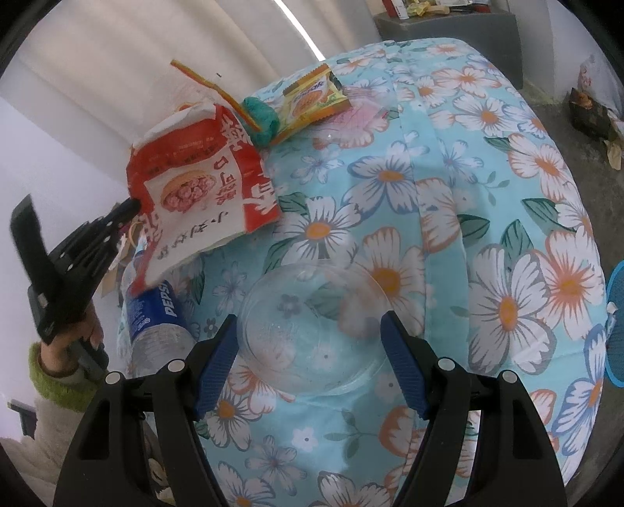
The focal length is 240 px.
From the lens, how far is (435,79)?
186 mm

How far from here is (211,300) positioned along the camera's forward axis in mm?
212

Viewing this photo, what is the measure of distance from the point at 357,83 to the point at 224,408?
1.220 ft

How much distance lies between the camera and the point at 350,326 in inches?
4.64

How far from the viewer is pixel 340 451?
10.7cm

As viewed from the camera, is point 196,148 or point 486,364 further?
point 196,148

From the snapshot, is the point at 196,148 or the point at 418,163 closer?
the point at 418,163

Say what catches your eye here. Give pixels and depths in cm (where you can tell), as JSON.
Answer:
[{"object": "blue bin", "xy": [616, 323]}, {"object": "orange strip", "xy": [203, 82]}, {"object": "green cuff", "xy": [50, 385]}, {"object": "teal wad", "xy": [261, 113], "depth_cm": 23.7}, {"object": "floral tablecloth", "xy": [487, 194], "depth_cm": 12.6}, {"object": "yellow snack packet", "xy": [312, 97], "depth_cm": 21.8}]

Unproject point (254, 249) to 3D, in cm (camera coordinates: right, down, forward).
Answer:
(-4.8, -0.8, 20.5)

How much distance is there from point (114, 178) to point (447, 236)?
5.265ft

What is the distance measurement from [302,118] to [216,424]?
0.292 meters

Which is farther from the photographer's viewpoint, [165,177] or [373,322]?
[165,177]

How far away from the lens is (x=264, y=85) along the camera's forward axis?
92.2 cm

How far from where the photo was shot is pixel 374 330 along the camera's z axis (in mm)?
119

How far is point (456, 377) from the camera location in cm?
6.3

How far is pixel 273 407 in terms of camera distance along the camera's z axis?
0.138m

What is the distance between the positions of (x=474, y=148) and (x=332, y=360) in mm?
181

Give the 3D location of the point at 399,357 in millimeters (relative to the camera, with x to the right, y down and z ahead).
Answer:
(36, 40, 87)
